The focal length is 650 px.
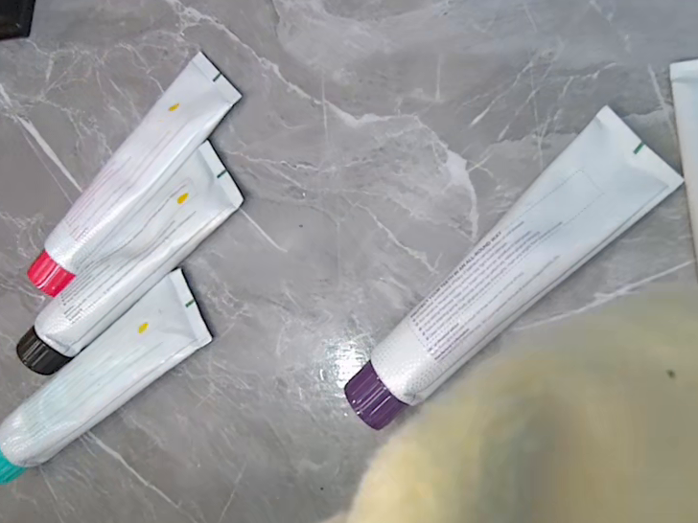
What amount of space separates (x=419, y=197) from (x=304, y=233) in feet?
0.23

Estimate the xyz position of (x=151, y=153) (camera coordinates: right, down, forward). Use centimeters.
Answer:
(-11.3, -5.8, 40.9)

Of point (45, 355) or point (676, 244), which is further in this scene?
point (45, 355)

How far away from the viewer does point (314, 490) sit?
13.03 inches

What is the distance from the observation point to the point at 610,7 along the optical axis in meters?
0.30

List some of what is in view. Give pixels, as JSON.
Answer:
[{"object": "cloth", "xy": [591, 480]}]

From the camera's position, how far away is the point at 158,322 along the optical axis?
38.9cm

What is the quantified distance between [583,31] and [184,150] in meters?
0.23

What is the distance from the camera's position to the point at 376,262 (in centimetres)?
33.7

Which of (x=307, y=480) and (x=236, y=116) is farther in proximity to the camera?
(x=236, y=116)

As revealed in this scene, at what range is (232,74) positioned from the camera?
0.41m

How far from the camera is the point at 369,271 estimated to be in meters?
0.34

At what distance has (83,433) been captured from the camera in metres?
0.41

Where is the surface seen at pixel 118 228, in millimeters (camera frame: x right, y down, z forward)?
(-132, -17, 408)

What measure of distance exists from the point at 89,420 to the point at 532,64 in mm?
308

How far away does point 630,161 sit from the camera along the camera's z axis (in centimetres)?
27.5

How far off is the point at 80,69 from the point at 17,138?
6.9 cm

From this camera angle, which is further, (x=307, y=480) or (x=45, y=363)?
(x=45, y=363)
